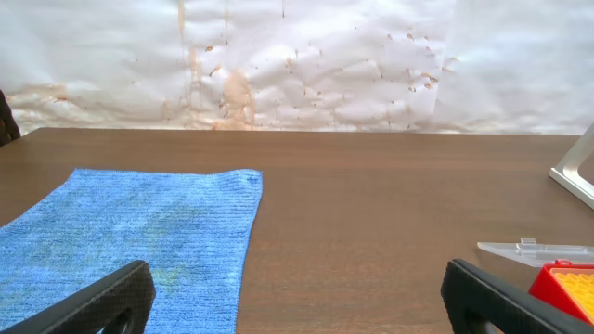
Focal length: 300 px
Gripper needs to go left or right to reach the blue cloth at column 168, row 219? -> Left.
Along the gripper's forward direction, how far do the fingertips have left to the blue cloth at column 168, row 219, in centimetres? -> 22.7 cm.
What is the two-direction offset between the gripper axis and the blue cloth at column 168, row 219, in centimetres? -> Left 16.9 cm and down 15.1 cm.
